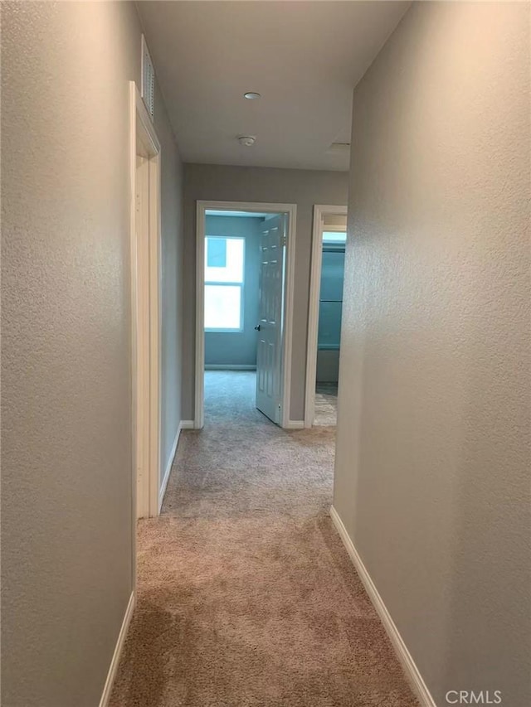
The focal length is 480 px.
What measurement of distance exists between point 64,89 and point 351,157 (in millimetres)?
1899

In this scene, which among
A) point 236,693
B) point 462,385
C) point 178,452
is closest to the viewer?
point 462,385

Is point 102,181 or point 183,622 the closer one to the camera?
point 102,181

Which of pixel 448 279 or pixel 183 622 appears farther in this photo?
pixel 183 622

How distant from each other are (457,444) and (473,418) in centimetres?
12

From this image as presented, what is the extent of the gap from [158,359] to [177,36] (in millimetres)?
1593

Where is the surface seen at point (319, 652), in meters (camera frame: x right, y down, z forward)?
(0.21, 1.14, 1.83)

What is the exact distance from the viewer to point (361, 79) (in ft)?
8.09

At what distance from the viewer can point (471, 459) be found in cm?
133

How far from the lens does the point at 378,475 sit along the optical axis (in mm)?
2096

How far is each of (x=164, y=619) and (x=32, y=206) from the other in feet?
5.76

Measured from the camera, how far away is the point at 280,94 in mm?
2705

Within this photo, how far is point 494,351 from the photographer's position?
4.02ft

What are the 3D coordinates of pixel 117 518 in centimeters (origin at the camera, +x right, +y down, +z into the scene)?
(-53, 59, 173)

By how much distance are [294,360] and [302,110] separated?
2326 mm

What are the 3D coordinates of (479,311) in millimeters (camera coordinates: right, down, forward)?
(580, -115, 1309)

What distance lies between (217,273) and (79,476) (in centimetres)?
685

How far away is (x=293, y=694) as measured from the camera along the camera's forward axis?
5.38 feet

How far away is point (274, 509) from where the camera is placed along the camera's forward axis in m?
3.01

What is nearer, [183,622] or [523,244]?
[523,244]

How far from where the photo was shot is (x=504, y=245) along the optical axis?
1195mm

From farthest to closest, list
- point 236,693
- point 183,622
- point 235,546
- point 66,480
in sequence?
point 235,546 > point 183,622 > point 236,693 > point 66,480

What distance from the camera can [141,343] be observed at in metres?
2.70
